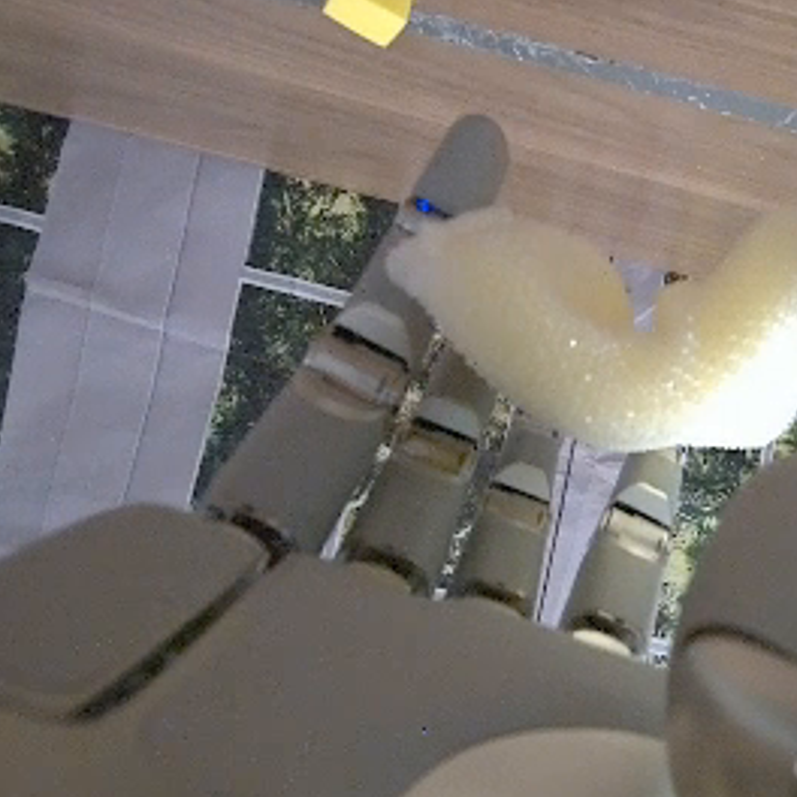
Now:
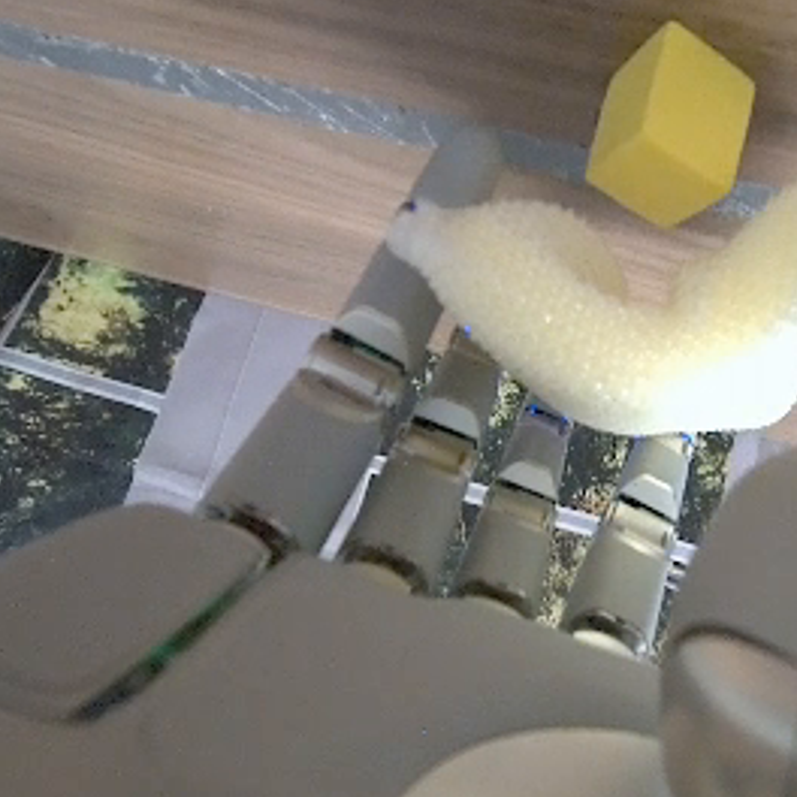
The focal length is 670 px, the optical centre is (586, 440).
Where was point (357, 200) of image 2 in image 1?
[191, 28]
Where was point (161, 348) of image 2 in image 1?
[35, 173]
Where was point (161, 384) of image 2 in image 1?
[40, 206]
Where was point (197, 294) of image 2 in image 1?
[62, 122]
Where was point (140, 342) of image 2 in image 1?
[13, 168]
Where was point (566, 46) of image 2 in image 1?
out of view
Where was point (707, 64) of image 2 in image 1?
out of view
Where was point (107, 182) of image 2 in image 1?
out of view
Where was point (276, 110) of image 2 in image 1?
out of view
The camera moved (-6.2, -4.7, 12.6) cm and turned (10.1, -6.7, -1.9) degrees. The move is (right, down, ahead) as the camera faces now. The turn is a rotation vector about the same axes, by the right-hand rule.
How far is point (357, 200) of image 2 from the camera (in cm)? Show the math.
Match in image 1: (191, 28)
Lens distortion: small, but non-square pixels can throw off triangulation
Depth ≈ 26.2 cm
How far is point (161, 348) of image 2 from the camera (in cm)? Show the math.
Match in image 1: (35, 173)
Lens distortion: small, but non-square pixels can throw off triangulation
Depth ≈ 47.2 cm
